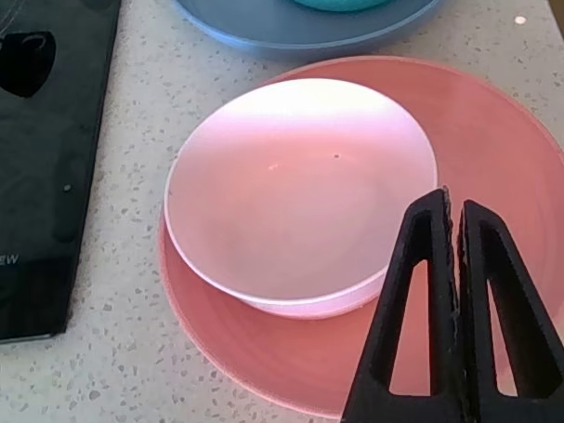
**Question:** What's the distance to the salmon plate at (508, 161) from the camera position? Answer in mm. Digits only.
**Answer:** 306

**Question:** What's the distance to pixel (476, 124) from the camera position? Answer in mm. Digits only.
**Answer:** 323

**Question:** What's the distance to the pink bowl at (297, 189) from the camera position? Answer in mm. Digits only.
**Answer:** 304

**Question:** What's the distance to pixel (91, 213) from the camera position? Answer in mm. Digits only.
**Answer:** 346

